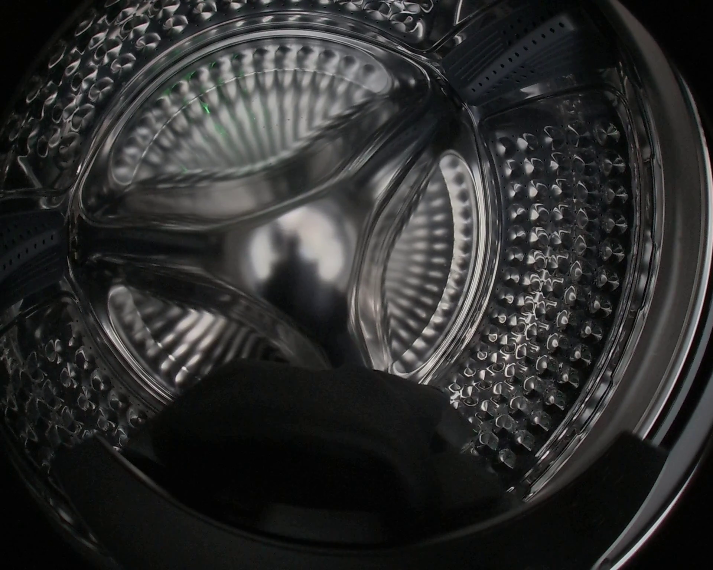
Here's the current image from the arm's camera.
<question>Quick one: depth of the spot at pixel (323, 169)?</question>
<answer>12.5 cm</answer>
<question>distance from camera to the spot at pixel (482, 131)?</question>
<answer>17.4 cm</answer>
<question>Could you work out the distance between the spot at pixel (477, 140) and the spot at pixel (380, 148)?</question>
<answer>15.8 cm</answer>
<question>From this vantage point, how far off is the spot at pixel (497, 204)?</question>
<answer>20.7 cm</answer>
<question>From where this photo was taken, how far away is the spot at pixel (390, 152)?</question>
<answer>14.6 cm</answer>
